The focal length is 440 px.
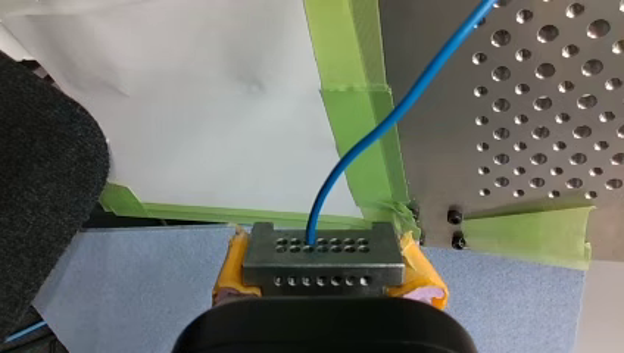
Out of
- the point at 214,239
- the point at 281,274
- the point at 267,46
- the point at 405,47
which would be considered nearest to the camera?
the point at 281,274

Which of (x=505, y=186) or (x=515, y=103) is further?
(x=505, y=186)

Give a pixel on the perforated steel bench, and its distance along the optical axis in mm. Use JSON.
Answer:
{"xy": [546, 111], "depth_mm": 238}

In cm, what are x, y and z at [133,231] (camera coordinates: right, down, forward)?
(-19.5, 4.6, 47.9)

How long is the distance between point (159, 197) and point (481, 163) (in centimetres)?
30.9

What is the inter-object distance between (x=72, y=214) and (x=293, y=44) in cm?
26.1

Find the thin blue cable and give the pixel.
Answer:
(371, 137)

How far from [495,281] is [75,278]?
47.7 centimetres

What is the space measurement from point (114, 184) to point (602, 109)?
421mm

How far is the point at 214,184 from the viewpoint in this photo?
39.6cm

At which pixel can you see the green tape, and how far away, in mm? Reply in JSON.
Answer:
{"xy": [353, 111], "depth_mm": 279}

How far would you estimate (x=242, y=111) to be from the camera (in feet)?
1.028

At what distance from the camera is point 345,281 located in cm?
11.3

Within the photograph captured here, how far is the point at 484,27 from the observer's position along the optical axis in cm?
21.4

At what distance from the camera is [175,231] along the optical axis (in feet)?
1.517

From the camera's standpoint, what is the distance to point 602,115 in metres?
0.234

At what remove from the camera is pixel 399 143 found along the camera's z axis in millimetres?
288

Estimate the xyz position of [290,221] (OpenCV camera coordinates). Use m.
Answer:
(-0.021, 0.030, 0.403)

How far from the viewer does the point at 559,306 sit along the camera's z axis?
1.351 ft

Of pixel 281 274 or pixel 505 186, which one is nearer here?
pixel 281 274
